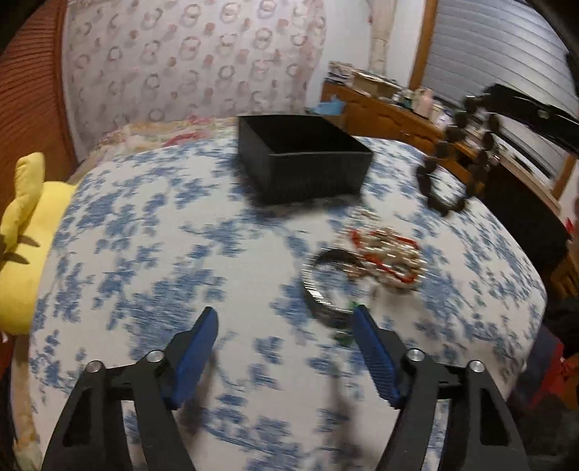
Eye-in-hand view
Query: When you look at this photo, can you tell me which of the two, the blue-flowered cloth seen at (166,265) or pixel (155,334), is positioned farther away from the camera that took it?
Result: the blue-flowered cloth seen at (166,265)
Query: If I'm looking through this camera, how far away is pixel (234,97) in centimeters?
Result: 178.6cm
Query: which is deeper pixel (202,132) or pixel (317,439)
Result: pixel (202,132)
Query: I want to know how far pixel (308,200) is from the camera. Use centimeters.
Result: 24.8cm
